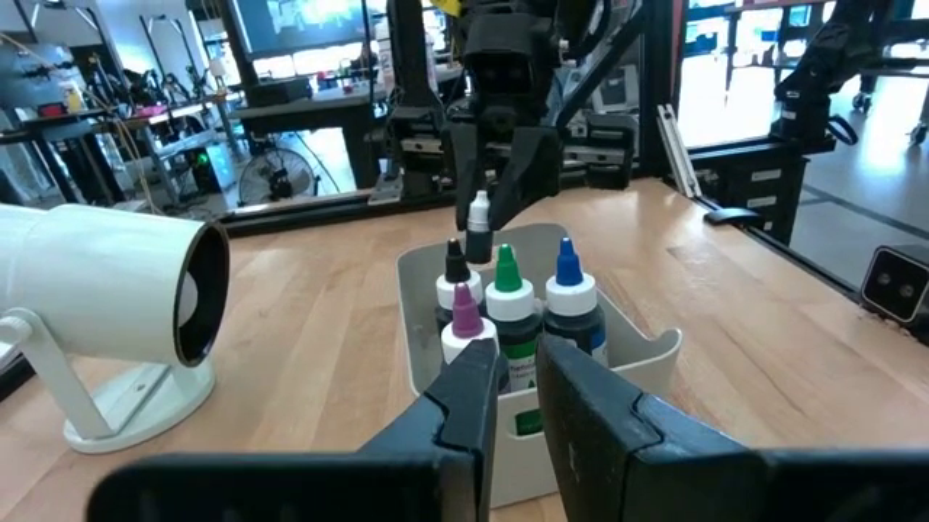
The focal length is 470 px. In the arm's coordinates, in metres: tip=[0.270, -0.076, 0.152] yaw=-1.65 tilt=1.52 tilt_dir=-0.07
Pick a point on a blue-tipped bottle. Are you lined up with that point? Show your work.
Blue-tipped bottle: pixel (572, 318)
Spot straight below the gripper: below the picture
Error right in the picture ≈ 0.039 m
Error up in the picture ≈ 0.135 m
Picture right, in the arm's axes = (cos(yaw), sin(yaw)) = (cos(-1.65), sin(-1.65)) = (-0.079, -0.997)
Picture up, in the arm's axes = (-sin(yaw), cos(yaw)) = (0.997, -0.079)
Move = error right · picture right + error up · picture up = 0.039 · (-0.079, -0.997) + 0.135 · (0.997, -0.079) = (0.132, -0.050) m
Target = tip + move = (0.270, -0.076) + (0.132, -0.050) = (0.402, -0.126) m
Distance to move = √(0.132² + (-0.050)²) = 0.141 m
Lined up (within 0.02 m)? 0.141 ≥ 0.02, so no
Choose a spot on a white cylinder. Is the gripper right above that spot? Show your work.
White cylinder: pixel (97, 263)
Spot straight below the gripper: below the picture
Error right in the picture ≈ -0.246 m
Error up in the picture ≈ 0.174 m
Picture right, in the arm's axes = (cos(yaw), sin(yaw)) = (cos(-1.65), sin(-1.65)) = (-0.079, -0.997)
Picture up, in the arm's axes = (-sin(yaw), cos(yaw)) = (0.997, -0.079)
Move = error right · picture right + error up · picture up = -0.246 · (-0.079, -0.997) + 0.174 · (0.997, -0.079) = (0.193, 0.232) m
Target = tip + move = (0.270, -0.076) + (0.193, 0.232) = (0.463, 0.156) m
Distance to move = √(0.193² + 0.232²) = 0.302 m
Lined up (within 0.02 m)? 0.302 ≥ 0.02, so no
